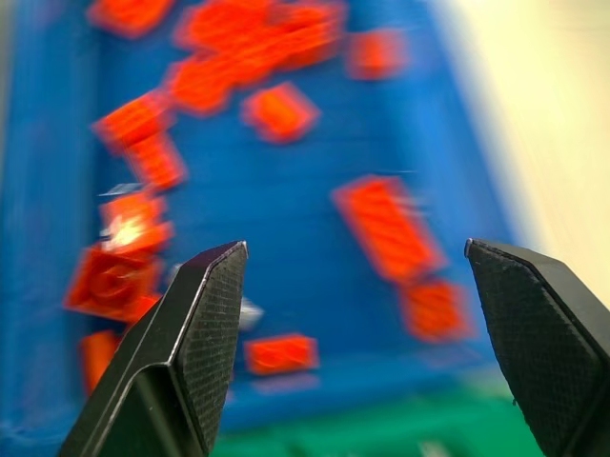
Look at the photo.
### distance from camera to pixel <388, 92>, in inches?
Roughly 9.6 in.

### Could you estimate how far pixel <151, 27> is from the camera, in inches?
9.5 in.

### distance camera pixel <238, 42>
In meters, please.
The depth is 0.246 m.

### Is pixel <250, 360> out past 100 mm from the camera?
yep

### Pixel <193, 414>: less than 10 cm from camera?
yep

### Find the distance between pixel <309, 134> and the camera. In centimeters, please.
23.6 cm, roughly.

